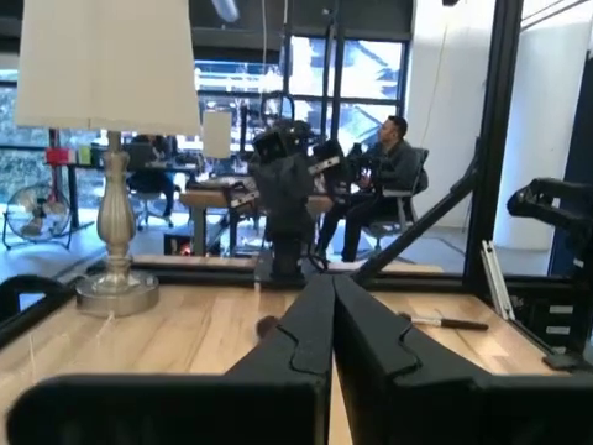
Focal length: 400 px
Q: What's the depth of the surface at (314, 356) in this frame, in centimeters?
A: 6.3 cm
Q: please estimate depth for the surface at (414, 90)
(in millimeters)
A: 4159 mm
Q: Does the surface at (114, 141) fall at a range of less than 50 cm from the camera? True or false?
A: false
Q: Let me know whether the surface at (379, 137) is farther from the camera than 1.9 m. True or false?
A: true
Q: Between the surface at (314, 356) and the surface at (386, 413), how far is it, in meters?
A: 0.014 m
